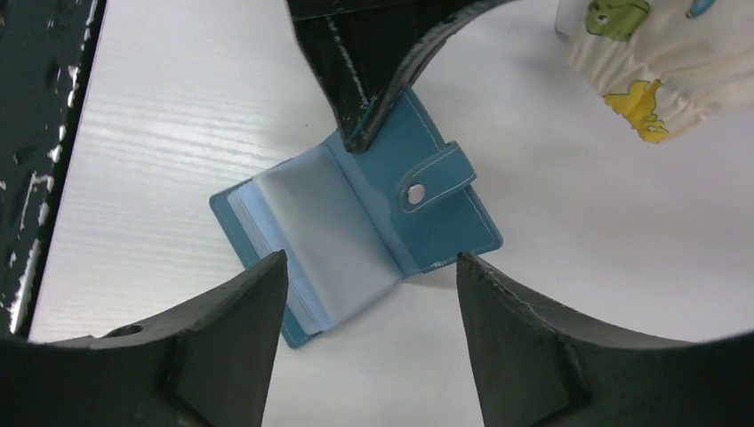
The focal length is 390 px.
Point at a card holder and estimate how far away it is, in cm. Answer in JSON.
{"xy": [372, 215], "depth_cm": 23.8}
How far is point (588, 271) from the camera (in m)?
0.299
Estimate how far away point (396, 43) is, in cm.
16.4
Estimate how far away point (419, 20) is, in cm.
15.0
